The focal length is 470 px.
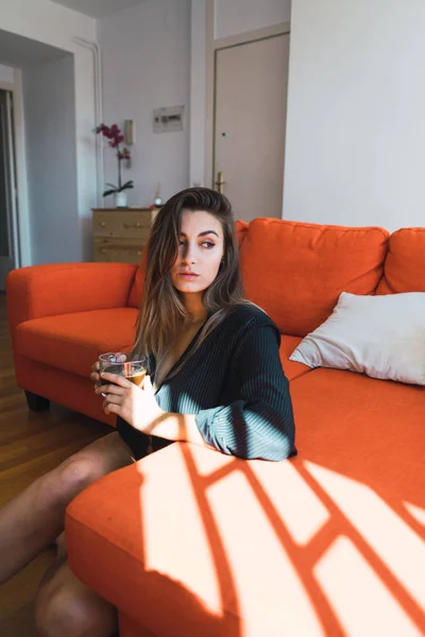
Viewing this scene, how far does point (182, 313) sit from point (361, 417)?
0.47 meters

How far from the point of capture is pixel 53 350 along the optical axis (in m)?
1.74

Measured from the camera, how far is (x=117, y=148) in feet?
14.9

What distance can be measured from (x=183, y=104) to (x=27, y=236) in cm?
238

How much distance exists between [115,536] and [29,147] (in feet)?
17.2

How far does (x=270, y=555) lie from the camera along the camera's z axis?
1.93 feet

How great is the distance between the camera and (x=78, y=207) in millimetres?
4641

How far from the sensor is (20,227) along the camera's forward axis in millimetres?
5152

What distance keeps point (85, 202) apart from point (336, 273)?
3617mm

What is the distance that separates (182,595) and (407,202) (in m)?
2.82

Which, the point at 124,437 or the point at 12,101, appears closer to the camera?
the point at 124,437

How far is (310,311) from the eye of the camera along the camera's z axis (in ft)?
5.46

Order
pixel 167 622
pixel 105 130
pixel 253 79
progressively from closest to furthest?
pixel 167 622 → pixel 253 79 → pixel 105 130

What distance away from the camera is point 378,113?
288cm

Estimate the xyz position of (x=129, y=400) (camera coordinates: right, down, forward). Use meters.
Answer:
(-0.15, 0.15, 0.84)

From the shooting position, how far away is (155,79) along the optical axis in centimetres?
416

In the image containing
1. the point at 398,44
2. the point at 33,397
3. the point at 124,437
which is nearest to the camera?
the point at 124,437

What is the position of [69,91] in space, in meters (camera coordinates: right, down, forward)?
(-1.38, -2.18, 4.49)

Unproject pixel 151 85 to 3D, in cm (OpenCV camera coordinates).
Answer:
(-55, -210, 420)

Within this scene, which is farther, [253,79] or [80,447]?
[253,79]

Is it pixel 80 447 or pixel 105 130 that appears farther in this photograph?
pixel 105 130

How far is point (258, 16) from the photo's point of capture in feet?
11.3

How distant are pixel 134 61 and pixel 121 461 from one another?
429 centimetres
